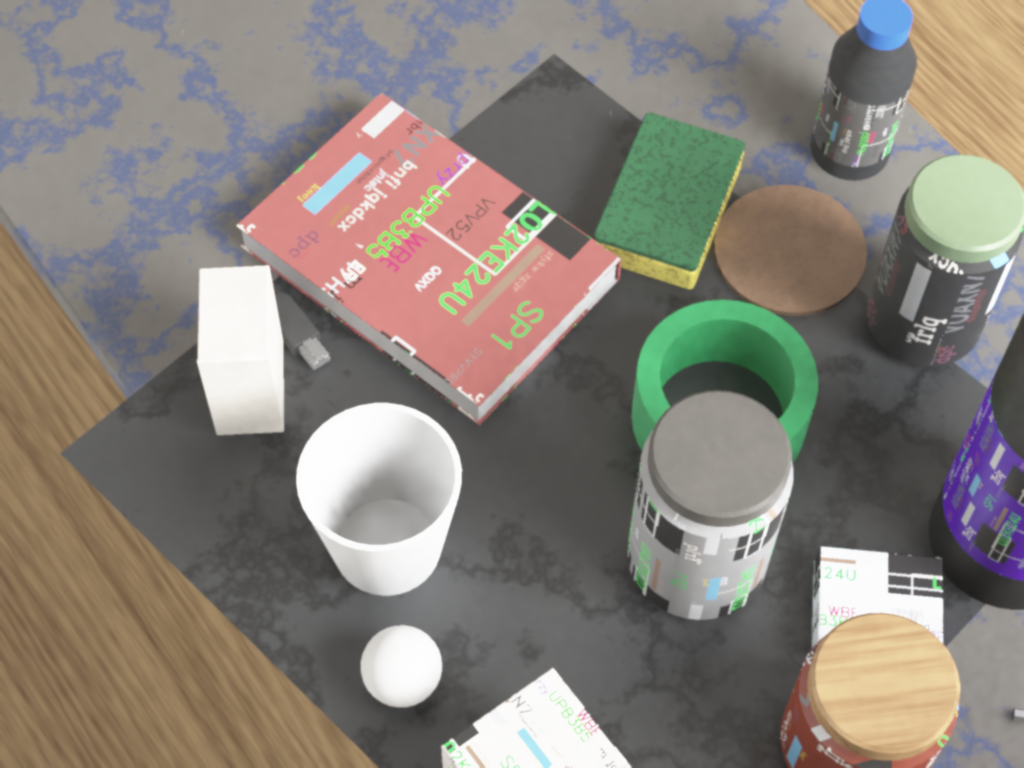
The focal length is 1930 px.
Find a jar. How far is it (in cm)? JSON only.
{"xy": [945, 259], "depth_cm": 104.4}
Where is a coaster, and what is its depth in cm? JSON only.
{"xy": [790, 250], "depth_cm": 117.4}
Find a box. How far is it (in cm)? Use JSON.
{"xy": [240, 349], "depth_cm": 104.2}
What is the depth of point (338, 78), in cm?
124.0
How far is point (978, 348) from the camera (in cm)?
114.6
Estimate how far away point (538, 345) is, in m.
1.125
